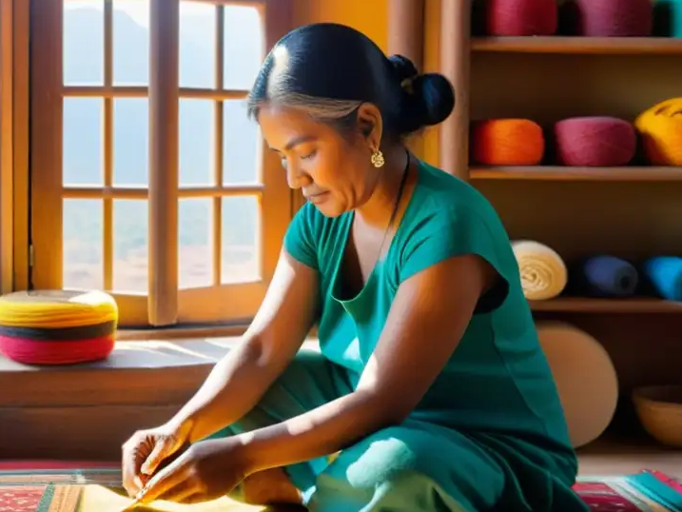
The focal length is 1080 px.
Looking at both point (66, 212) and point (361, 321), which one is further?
point (66, 212)

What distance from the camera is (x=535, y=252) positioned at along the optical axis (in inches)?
135

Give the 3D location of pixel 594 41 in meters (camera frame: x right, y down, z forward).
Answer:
(0.80, -0.68, 3.48)

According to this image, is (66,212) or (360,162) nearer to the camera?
(360,162)

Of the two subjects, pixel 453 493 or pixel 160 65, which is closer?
pixel 453 493

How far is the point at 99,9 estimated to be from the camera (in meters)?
3.62

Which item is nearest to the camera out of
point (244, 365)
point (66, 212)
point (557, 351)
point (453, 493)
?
point (453, 493)

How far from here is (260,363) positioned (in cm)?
258

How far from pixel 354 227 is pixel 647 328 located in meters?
1.72

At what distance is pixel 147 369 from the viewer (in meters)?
3.23

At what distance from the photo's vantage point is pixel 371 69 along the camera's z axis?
7.40 ft

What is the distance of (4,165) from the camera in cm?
341

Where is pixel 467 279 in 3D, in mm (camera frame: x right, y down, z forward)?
(263, 49, 2253)

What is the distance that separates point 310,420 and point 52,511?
746 millimetres

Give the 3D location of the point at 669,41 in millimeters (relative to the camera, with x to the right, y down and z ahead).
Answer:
(1046, -684, 3499)

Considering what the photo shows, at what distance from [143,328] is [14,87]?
91 cm

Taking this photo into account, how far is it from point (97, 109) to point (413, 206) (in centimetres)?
166

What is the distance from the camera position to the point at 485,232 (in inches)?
90.5

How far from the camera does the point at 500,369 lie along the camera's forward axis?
7.88ft

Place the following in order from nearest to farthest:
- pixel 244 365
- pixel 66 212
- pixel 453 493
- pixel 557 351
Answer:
pixel 453 493, pixel 244 365, pixel 557 351, pixel 66 212

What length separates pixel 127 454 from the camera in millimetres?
2327

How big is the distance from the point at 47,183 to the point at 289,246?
1304 millimetres

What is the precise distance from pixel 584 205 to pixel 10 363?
6.70 ft
